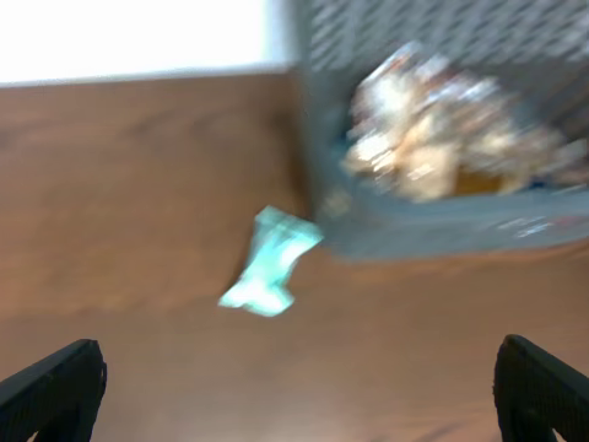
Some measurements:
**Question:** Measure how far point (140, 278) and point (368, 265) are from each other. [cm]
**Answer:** 29.5 cm.

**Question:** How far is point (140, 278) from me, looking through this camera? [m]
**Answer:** 0.493 m.

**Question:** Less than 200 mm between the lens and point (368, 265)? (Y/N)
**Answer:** N.

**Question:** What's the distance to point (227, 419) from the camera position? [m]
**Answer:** 0.447 m.

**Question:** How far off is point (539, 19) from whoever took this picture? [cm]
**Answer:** 47.6 cm.

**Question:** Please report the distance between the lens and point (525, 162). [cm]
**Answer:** 48.5 cm.

